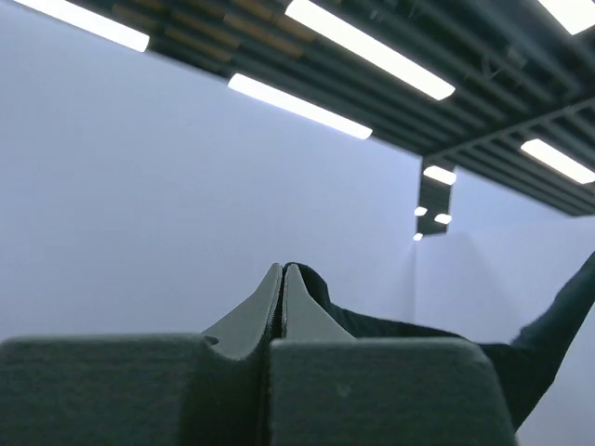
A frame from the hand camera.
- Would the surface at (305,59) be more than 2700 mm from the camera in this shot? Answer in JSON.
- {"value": false}
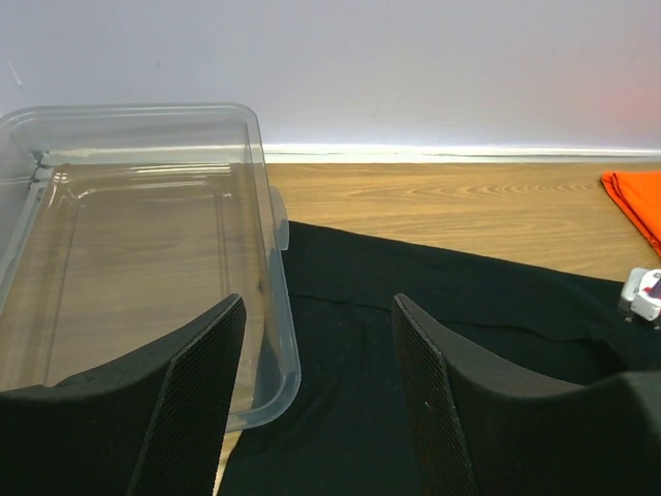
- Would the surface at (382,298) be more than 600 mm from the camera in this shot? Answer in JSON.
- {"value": false}
